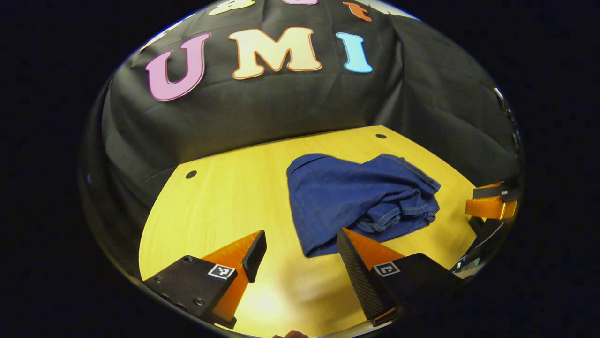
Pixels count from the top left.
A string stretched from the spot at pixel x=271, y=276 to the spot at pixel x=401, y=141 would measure 74.3 cm.
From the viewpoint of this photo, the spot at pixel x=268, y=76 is 42.8 cm away.
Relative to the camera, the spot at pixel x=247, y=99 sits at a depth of 46.0 cm.
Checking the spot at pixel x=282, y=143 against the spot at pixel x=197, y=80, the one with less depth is the spot at pixel x=197, y=80.
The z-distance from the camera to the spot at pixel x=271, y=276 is 19.1 cm.
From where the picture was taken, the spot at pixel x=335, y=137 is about 61.8 cm away.
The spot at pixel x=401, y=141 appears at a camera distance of 57.5 cm.
